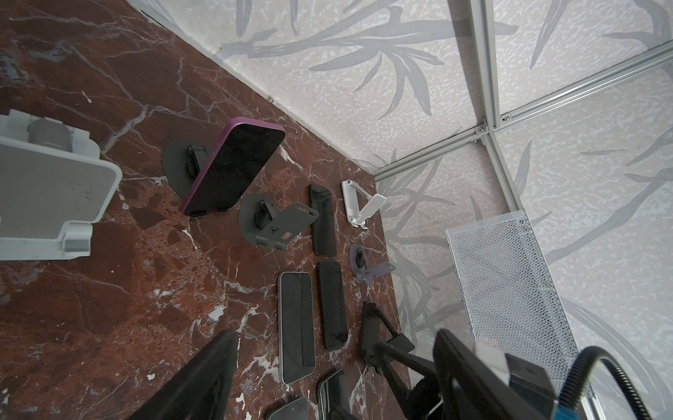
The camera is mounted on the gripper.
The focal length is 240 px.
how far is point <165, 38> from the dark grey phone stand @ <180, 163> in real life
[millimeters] 179 millimeters
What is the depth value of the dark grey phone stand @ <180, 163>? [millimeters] 302 millimeters
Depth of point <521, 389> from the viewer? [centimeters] 15.3 centimeters
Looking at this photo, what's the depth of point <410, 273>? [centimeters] 76.8 centimeters
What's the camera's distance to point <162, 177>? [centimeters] 28.2 centimeters
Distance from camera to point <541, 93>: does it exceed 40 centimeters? Yes
